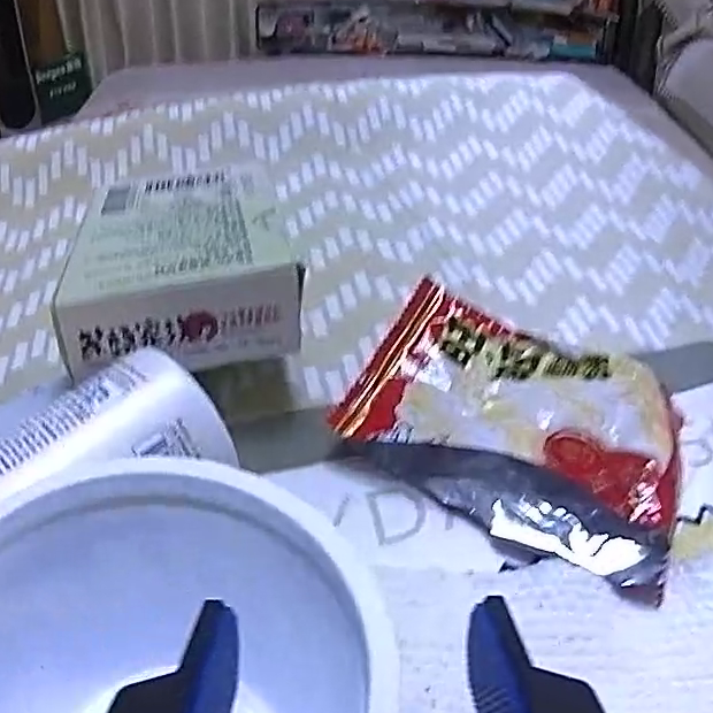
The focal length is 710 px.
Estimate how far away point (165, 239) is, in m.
0.210
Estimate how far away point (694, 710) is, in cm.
14.2
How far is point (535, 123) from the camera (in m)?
0.350
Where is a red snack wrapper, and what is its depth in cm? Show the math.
Pixel: (454, 375)
Endpoints: (373, 353), (677, 445)
Span in pixels = √((677 - 373)² + (445 - 353)²) = 318 px
Physical span ≈ 9.4 cm
Distance from the camera = focal length · physical span / span in pixels = 710 · 9.4 / 318 = 21.0 cm
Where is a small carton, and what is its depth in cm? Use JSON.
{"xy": [186, 266], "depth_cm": 19.4}
